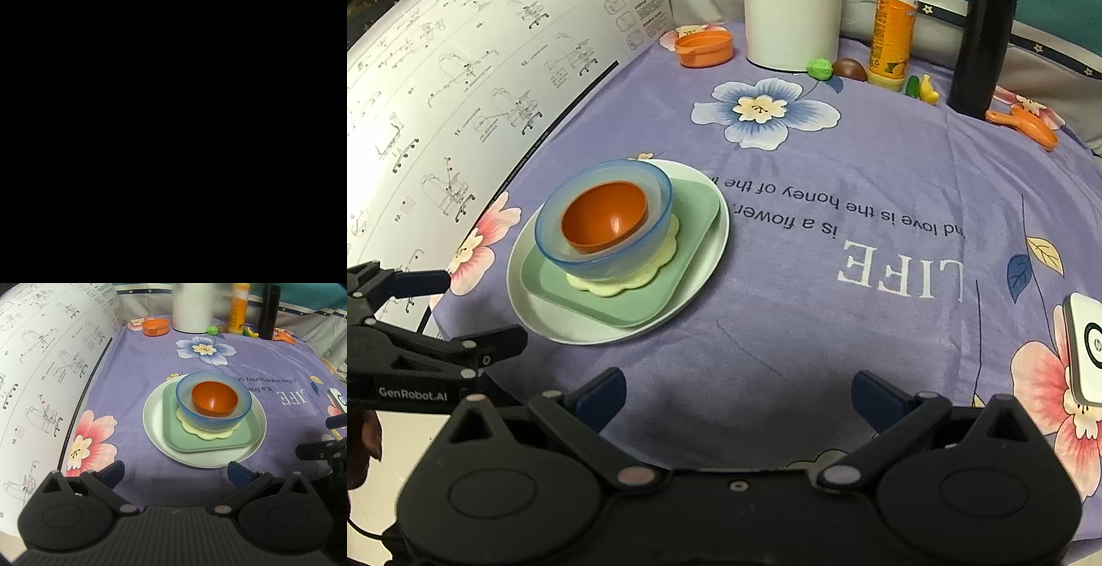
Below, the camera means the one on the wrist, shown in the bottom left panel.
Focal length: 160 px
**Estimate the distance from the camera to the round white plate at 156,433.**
approx. 8.7 in

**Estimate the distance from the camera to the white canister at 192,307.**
approx. 16.2 in

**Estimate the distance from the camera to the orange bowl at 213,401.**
approx. 9.2 in

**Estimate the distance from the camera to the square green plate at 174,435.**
approx. 8.8 in

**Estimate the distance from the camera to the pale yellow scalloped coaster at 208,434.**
approx. 8.3 in

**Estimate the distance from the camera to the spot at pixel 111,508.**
approx. 2.4 in

